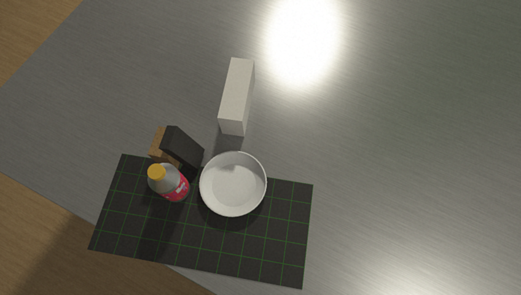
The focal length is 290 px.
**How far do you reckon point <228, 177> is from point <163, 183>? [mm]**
165 mm

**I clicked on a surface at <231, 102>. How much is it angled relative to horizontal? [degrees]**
0°

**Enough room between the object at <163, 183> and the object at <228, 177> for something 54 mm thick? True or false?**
False

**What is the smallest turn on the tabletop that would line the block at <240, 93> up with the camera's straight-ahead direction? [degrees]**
10°

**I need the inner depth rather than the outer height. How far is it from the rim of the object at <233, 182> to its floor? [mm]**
22 mm

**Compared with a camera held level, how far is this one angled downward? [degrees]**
69°

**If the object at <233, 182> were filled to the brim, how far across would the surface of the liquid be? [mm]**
145 mm

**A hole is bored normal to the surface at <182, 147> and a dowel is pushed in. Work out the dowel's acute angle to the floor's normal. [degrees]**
72°

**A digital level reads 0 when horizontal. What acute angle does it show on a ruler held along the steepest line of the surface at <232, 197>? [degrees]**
0°

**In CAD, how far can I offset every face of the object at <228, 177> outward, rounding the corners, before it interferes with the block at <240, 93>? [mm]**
49 mm

